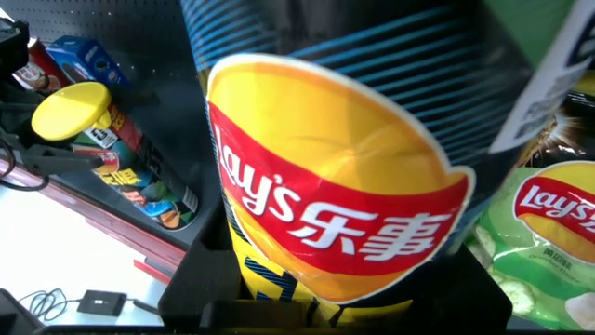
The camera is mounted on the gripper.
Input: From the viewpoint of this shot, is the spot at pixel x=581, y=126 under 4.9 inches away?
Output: nope
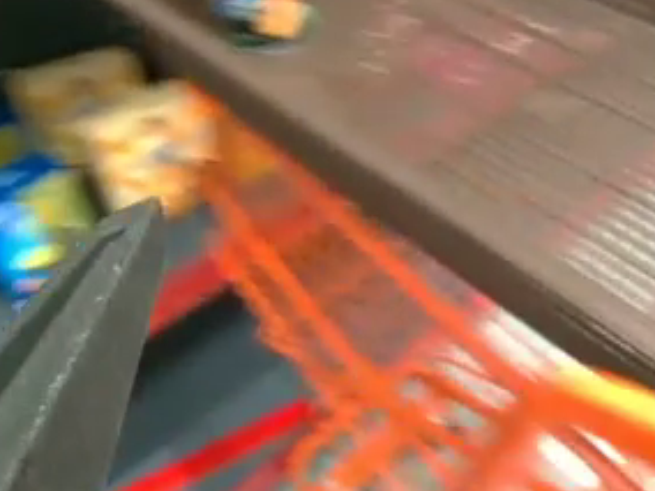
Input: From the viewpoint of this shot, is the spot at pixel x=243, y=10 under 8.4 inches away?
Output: nope
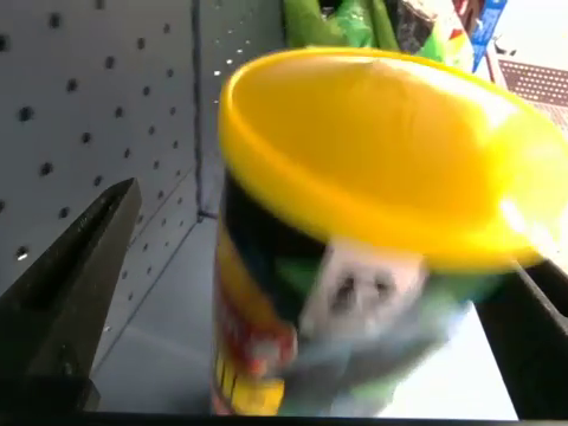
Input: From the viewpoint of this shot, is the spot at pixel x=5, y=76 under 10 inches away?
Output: yep
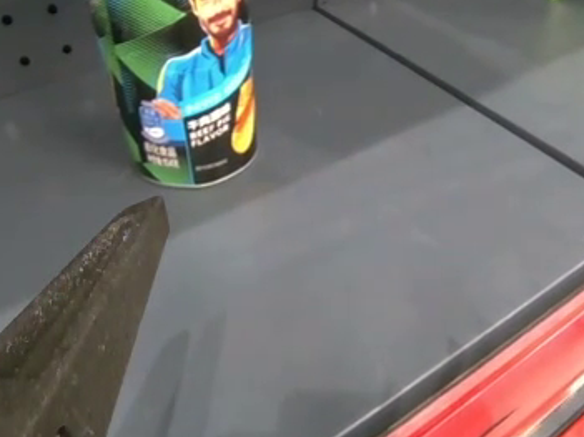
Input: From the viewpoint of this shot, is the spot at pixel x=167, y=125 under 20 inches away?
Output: yep
